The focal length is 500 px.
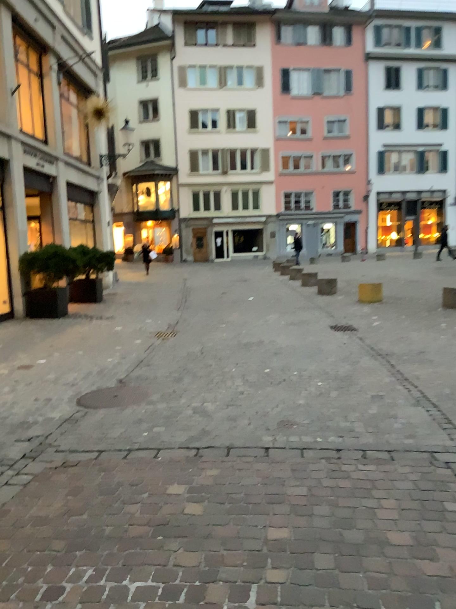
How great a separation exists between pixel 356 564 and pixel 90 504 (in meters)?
1.40

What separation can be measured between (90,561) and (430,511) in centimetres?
161

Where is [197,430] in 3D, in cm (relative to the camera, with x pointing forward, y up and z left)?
(365, -96, 22)

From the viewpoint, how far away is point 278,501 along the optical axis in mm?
2590

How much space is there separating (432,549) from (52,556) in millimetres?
1662

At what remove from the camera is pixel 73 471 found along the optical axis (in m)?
3.09

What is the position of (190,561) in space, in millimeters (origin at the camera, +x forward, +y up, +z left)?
(2125, -1111, 156)

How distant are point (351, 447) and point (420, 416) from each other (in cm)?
84

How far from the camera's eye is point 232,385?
4754 mm

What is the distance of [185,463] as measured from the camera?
309cm

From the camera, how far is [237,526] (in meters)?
2.38

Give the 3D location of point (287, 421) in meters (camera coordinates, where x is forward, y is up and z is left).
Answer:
(3.74, -0.91, -0.45)

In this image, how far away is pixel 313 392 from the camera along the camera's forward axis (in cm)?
441

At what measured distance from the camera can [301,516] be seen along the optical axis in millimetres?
2441

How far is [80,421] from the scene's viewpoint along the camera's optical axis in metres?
4.01

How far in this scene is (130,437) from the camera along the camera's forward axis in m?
3.59
